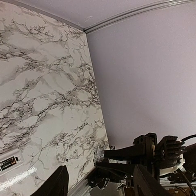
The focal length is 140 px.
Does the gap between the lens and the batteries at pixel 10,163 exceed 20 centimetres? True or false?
true

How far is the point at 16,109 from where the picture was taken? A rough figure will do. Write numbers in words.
thirty-four centimetres

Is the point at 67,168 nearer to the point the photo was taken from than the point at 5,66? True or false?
false

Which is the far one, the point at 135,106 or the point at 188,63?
the point at 135,106

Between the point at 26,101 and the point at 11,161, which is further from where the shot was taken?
the point at 26,101

